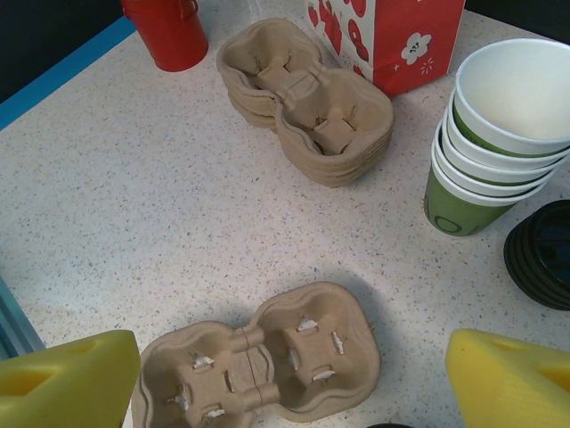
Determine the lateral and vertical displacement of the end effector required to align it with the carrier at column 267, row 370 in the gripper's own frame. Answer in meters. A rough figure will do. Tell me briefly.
Move 0.02 meters left and 0.17 meters down.
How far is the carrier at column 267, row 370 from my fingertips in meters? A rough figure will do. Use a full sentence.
The gap from the gripper tips to the carrier at column 267, row 370 is around 0.22 meters.
